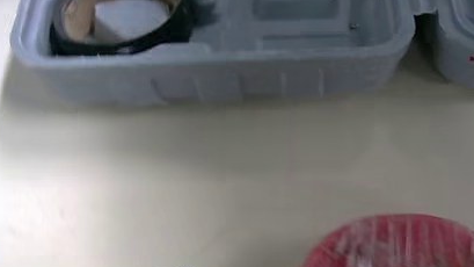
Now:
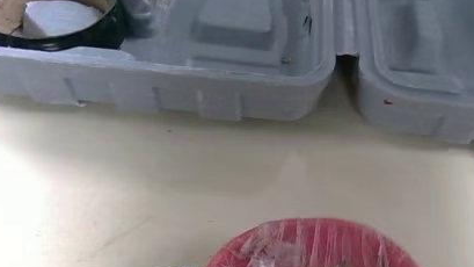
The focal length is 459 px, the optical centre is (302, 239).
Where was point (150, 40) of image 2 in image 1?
[216, 25]
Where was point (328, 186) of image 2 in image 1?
[420, 153]
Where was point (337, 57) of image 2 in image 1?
[415, 17]
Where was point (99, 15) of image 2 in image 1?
[167, 8]
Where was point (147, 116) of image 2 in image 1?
[231, 105]
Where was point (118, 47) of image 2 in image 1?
[190, 38]
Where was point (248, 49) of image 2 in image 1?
[317, 20]
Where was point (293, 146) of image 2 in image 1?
[378, 117]
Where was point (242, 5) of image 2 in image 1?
out of view
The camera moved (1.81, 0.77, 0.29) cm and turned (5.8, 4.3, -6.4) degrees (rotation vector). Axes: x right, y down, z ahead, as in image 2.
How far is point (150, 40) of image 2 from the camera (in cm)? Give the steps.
In image 1: (216, 25)
Lens distortion: small
Corrected for the turn = (216, 25) rotated by (-5.8, -4.3, 6.4) degrees = (206, 67)
Shift in x = 206 − 150 = 56 px
Pixels from centre = 206 − 302 = -96 px
Depth = (focal length × move right − pixels from centre × move ahead) / shift = (459 × 1.81 − (-96) × 0.29) / 56 = (830.79 − (-27.84)) / 56 = 858.63 / 56 = 15.3 cm
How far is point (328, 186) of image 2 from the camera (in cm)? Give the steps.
In image 1: (420, 153)
Lens distortion: small
Corrected for the turn = (420, 153) rotated by (-5.8, -4.3, 6.4) degrees = (389, 213)
Shift in x = 389 − 328 = 61 px
Pixels from centre = 389 − 302 = 87 px
Depth = (focal length × move right − pixels from centre × move ahead) / shift = (459 × 1.81 − 87 × 0.29) / 61 = (830.79 − 25.23) / 61 = 805.56 / 61 = 13.2 cm
